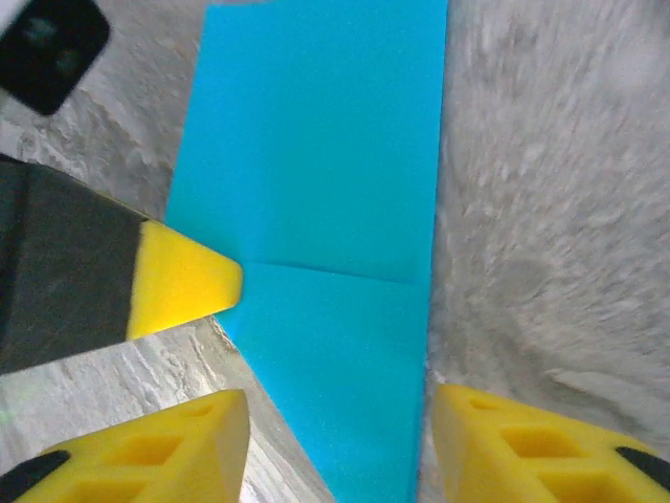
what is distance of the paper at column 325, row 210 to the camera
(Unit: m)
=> It's roughly 0.137 m from the lens.
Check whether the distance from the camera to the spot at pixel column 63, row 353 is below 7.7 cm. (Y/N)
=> N
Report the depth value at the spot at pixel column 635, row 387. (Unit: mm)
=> I'd estimate 93 mm.
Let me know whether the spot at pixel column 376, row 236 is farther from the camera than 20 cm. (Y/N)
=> N
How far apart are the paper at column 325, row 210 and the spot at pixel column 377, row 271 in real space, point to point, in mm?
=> Best guess: 28 mm.
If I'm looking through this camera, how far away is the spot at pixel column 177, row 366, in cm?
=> The camera is 18.3 cm from the spot at pixel column 177, row 366.
